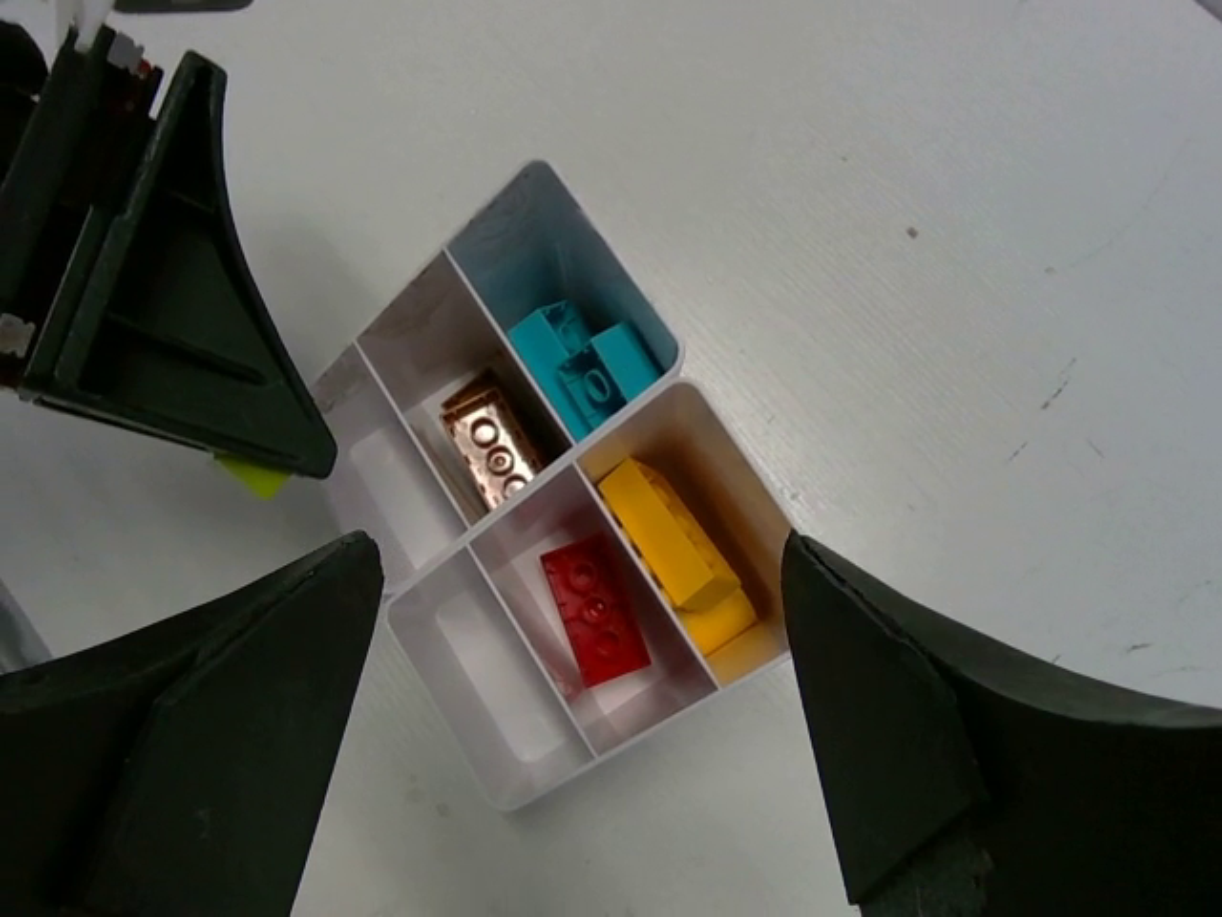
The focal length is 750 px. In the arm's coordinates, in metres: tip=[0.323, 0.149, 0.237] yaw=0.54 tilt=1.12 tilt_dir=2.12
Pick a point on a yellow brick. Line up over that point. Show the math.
Yellow brick: pixel (676, 549)
Spot straight below the gripper: (608, 605)
Gap right in the image ≈ 0.028 m
Gap up in the image ≈ 0.018 m
Image right, in the arm's axes = (cos(yaw), sin(yaw)) = (cos(0.54), sin(0.54)) = (0.858, 0.514)
Image up, in the arm's axes = (-sin(yaw), cos(yaw)) = (-0.514, 0.858)
Move = gap right * image right + gap up * image up = 0.028 * (0.858, 0.514) + 0.018 * (-0.514, 0.858) = (0.015, 0.030) m
Target = tip + move = (0.323, 0.149) + (0.015, 0.030) = (0.338, 0.179) m
Length of the move = sqrt(0.015^2 + 0.030^2) = 0.034 m
Lined up before moving (within 0.02 m)? 0.034 >= 0.02, so no
